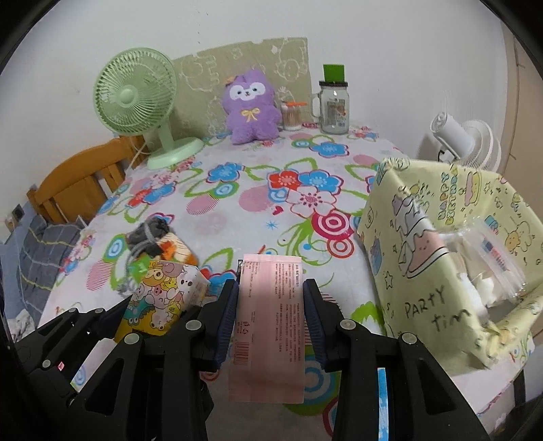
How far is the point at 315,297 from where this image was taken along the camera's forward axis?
0.331ft

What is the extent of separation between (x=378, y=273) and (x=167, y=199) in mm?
347

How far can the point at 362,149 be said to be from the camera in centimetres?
40.3

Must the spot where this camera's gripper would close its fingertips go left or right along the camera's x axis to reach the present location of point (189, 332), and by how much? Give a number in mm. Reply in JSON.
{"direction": "left", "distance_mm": 33}

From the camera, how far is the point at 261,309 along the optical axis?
113 millimetres

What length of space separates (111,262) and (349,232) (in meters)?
0.334

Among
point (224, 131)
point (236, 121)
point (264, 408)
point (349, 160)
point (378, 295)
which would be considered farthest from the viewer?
point (224, 131)

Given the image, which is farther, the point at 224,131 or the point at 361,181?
the point at 224,131

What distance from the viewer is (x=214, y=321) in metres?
0.083

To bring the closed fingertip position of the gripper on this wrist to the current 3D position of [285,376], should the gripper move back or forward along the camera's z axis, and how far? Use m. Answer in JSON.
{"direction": "back", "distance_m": 0.040}

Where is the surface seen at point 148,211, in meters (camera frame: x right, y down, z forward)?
(-0.216, -0.038, 0.329)

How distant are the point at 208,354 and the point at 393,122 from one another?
0.806m

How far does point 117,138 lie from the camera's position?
52.5 cm

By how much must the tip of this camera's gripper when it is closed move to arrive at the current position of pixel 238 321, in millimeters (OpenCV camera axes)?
(-18, 13, -21)

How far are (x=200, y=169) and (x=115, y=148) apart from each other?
44.3 cm

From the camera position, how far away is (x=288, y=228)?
9.82 inches

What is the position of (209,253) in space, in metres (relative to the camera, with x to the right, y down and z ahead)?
(-0.070, 0.024, 0.236)

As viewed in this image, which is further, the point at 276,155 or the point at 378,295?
the point at 276,155

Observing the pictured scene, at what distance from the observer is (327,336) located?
73mm

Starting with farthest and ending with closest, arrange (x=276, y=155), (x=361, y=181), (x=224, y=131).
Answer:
1. (x=224, y=131)
2. (x=276, y=155)
3. (x=361, y=181)

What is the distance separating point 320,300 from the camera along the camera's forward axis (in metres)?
0.098

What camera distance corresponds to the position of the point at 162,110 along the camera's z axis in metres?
0.364

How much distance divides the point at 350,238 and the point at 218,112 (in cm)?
56.0

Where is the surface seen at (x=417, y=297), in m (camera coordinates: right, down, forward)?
(0.083, 0.037, 0.092)

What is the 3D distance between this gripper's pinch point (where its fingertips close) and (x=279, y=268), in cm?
1.5

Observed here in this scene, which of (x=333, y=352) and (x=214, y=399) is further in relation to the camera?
(x=214, y=399)

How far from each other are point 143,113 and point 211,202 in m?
0.285
